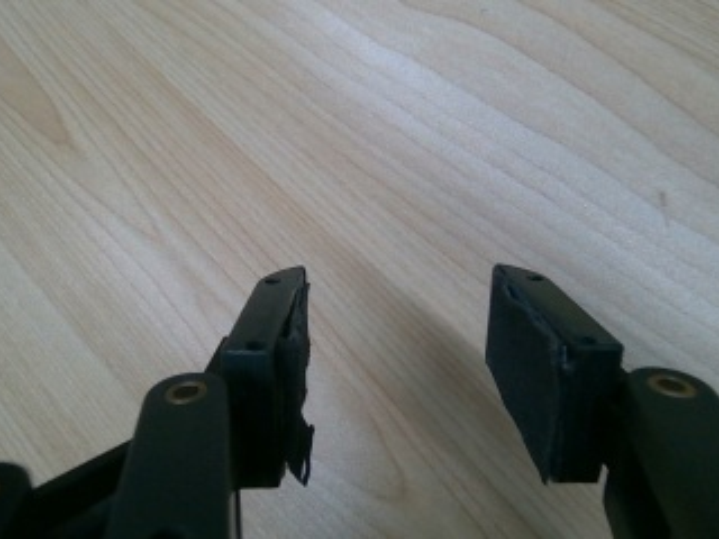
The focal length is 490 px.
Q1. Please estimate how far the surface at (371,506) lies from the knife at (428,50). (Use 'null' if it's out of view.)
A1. null

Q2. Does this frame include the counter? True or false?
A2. True

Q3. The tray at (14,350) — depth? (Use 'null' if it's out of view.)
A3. null

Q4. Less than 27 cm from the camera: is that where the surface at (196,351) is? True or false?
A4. True

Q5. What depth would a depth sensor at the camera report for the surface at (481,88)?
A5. That's 14.5 cm.

